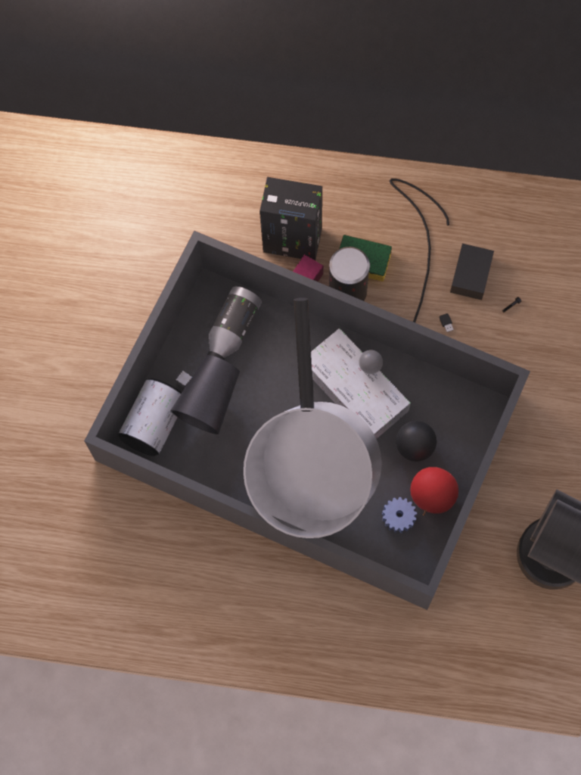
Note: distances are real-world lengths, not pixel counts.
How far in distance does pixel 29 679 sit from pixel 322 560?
1.160 meters

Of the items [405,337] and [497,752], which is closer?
[405,337]

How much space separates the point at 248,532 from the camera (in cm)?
232.1

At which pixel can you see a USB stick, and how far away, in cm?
(446, 322), 242.0 cm

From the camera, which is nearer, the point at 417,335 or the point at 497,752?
the point at 417,335

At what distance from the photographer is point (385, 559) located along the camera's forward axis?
2300 mm

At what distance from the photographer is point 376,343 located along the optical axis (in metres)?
2.416

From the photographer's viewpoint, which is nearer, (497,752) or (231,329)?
(231,329)

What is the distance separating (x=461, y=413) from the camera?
2375 mm

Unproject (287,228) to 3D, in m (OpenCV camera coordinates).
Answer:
(-0.004, -0.265, 2.358)

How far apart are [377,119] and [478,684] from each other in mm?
1082

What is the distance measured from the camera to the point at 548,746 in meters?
3.112

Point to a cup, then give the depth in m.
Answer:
(207, 395), 2.276 m

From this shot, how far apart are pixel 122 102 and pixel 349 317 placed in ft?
2.379

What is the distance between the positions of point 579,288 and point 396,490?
481mm

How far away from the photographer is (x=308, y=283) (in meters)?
2.327

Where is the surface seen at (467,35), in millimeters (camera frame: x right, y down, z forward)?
(297, -590, 2375)

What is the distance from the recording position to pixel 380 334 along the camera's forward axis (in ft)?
7.807

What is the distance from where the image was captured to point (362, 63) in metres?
2.507
